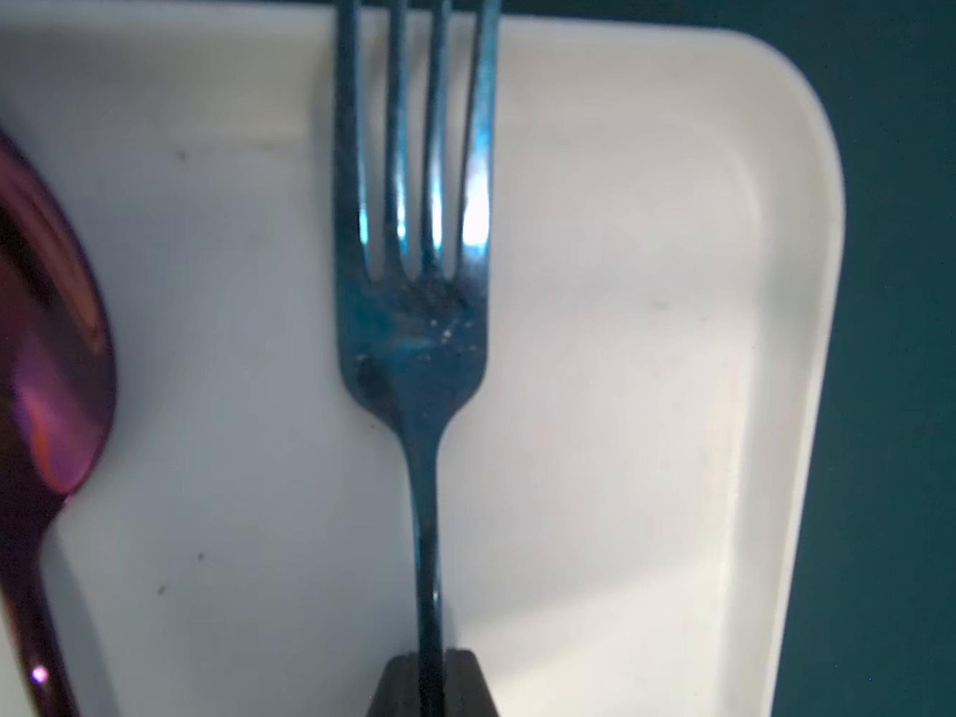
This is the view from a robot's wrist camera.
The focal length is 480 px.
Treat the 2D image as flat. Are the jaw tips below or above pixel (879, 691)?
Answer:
above
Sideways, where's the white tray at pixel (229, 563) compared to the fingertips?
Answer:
left: 34 millimeters
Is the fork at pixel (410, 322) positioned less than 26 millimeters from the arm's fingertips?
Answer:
no
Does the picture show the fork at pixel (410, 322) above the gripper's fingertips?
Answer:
yes
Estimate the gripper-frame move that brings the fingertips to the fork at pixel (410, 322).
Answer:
left: 4 millimeters, then up: 61 millimeters, then forward: 8 millimeters
